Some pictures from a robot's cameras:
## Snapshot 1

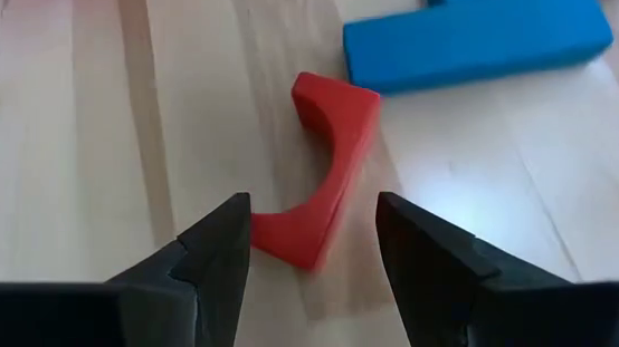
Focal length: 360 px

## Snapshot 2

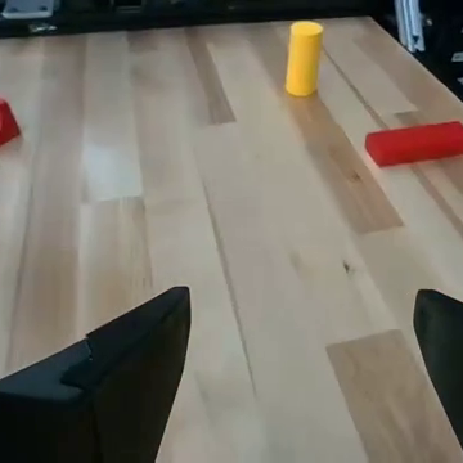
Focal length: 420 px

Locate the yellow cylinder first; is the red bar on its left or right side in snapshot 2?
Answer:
right
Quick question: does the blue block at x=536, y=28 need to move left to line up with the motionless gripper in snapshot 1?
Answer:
yes
